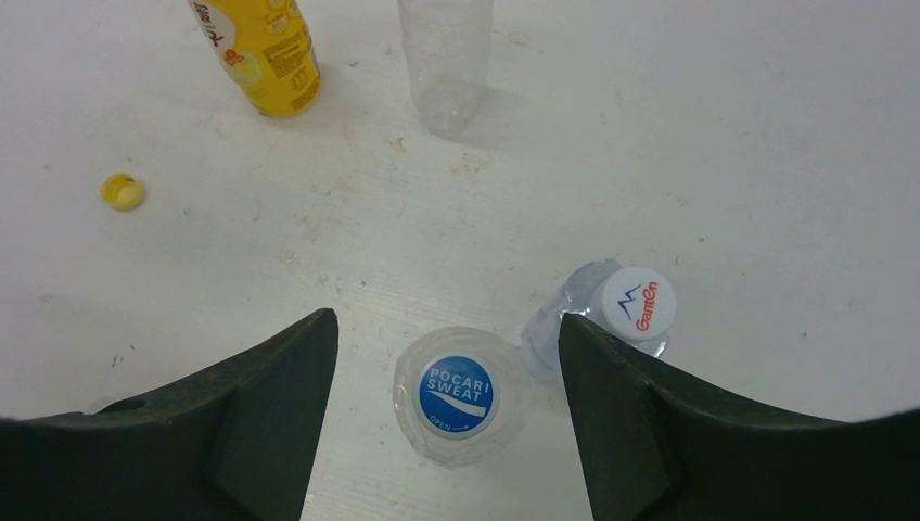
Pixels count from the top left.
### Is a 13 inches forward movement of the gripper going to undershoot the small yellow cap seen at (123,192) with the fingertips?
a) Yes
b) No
b

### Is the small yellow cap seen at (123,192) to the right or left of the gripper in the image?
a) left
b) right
a

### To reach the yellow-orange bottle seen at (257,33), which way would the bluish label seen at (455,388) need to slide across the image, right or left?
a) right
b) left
b

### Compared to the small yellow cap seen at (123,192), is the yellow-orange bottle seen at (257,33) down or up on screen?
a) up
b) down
a

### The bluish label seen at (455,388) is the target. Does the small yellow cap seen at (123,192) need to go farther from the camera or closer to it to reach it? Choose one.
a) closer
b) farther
a

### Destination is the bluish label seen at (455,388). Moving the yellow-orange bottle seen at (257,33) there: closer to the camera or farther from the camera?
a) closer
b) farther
a

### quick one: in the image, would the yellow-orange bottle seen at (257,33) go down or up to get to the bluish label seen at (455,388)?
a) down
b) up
a

